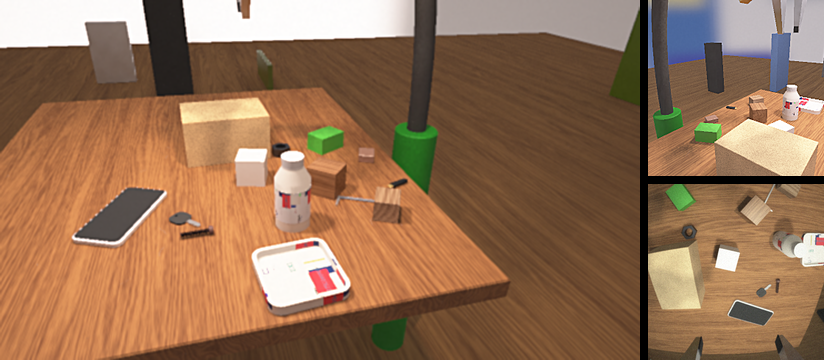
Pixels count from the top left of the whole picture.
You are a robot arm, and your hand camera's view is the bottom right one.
> Work out how far left or right the bottle is from the claw. Use meters. Round it.
0.11 m right
> Work out how far left or right the block at pixel <727, 258> is from the claw. Use meters. Round it.
0.01 m left
> Work out how far left or right the nut is from the claw. Use meters. Round it.
0.11 m left
